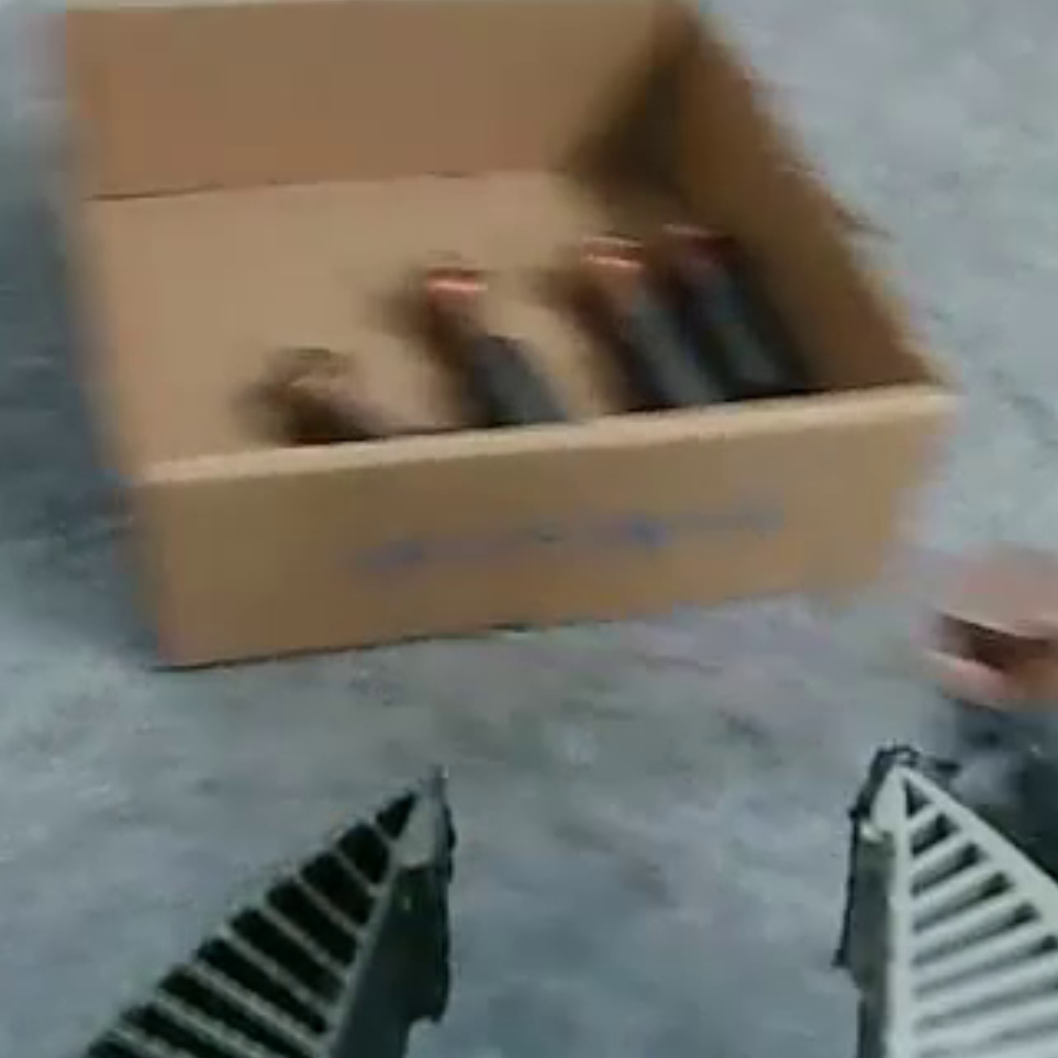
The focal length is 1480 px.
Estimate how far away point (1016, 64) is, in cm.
45.9
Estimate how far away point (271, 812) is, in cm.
26.5
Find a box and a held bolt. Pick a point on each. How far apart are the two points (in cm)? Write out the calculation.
Box: at (479, 545), depth ≈ 27.3 cm
Held bolt: at (1010, 644), depth ≈ 15.7 cm
Difference across the image ≈ 6.2 cm
Depth difference = 27.3 - 15.7 = 11.6 cm
Straight-line distance = √(difference across the image² + depth difference²) = √(6.2² + 11.6²) = 13.2 cm
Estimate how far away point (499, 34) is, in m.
0.359
